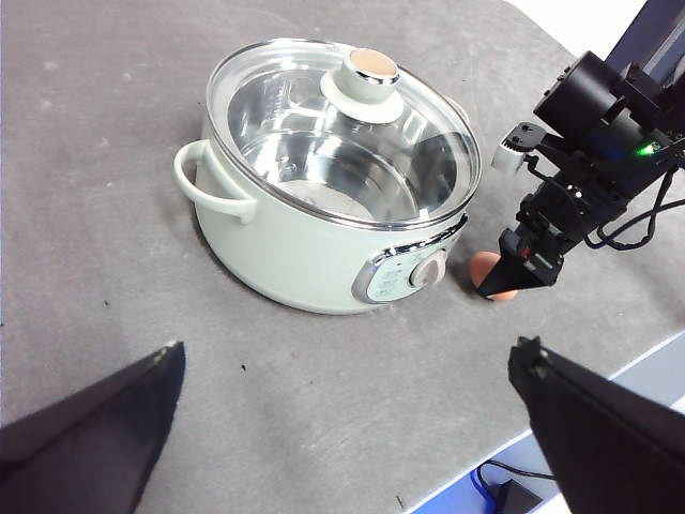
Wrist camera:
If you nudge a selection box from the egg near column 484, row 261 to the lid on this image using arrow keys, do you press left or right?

left

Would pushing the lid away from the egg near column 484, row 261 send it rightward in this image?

no

